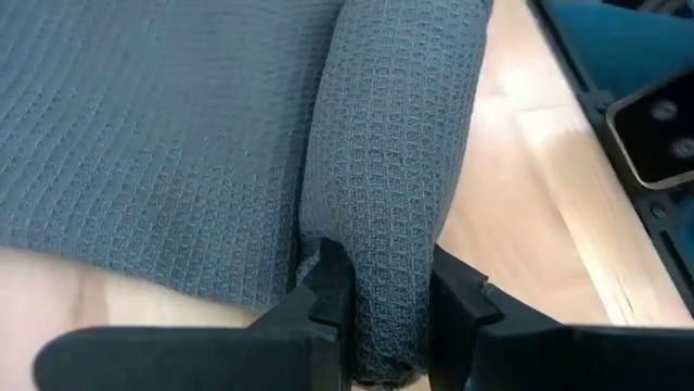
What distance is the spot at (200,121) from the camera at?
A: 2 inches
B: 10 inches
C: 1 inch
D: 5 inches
D

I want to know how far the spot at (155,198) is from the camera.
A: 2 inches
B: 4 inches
B

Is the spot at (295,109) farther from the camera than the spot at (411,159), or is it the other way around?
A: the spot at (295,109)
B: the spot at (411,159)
A

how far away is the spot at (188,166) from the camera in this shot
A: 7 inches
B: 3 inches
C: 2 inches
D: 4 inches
D

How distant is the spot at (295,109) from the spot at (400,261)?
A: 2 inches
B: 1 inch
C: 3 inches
C

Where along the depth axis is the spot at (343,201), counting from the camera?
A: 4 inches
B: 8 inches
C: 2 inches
A

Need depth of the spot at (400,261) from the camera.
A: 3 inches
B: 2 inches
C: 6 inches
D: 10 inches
A

